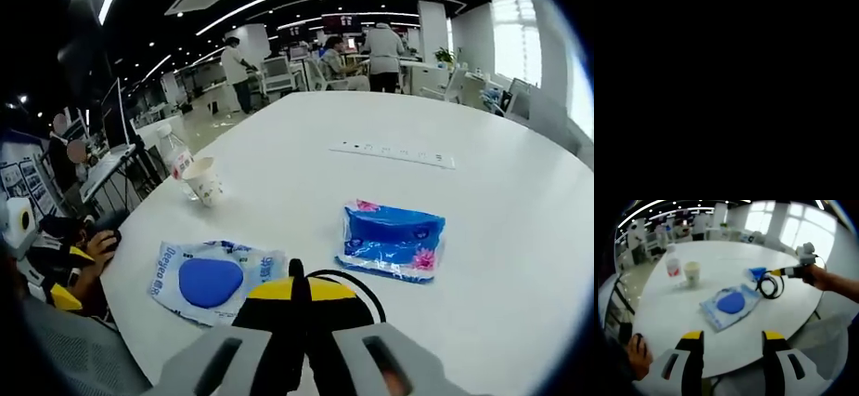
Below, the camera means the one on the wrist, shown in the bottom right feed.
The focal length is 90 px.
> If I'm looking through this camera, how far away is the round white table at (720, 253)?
606 mm
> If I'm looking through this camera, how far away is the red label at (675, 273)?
246 mm
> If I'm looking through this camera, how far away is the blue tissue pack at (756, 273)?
431 mm
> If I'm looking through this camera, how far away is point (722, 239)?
2554 mm
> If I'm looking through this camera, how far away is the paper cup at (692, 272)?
271 mm
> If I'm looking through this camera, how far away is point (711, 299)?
281 mm
